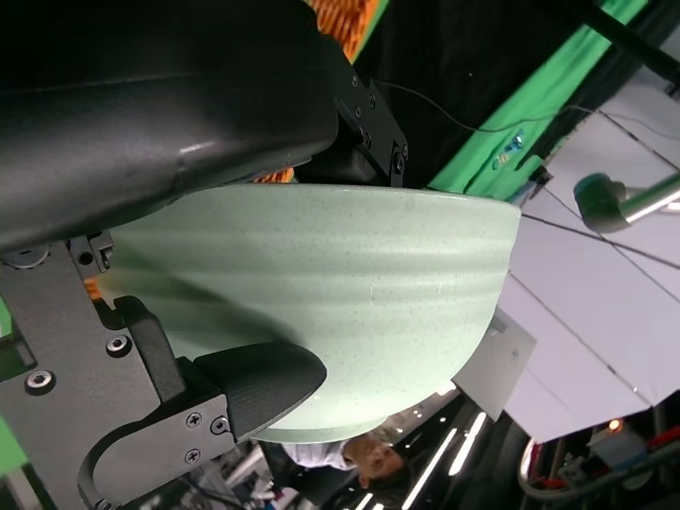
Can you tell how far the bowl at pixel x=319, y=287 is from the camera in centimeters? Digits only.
10.8

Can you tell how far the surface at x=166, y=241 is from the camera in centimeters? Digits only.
10.1

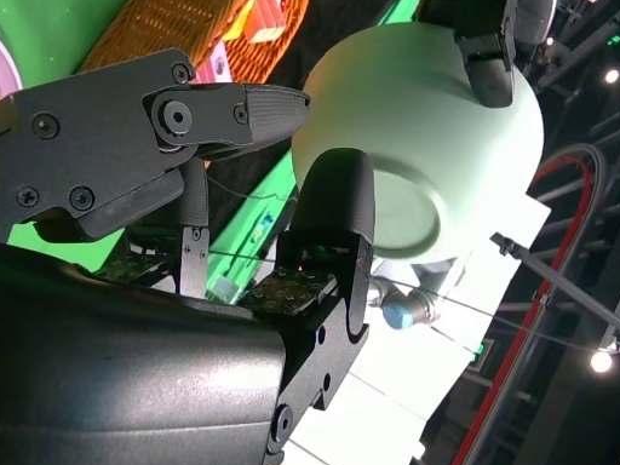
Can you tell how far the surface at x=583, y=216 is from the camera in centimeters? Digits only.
447.7

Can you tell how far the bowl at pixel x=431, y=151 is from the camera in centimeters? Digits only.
30.4

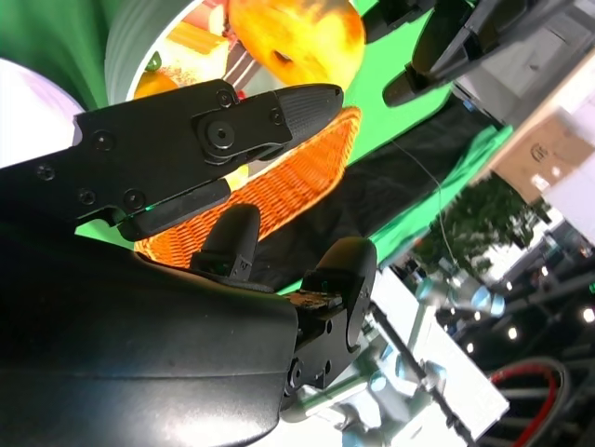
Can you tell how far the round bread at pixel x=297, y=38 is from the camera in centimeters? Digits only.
24.0

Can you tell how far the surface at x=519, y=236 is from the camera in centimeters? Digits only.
424.0

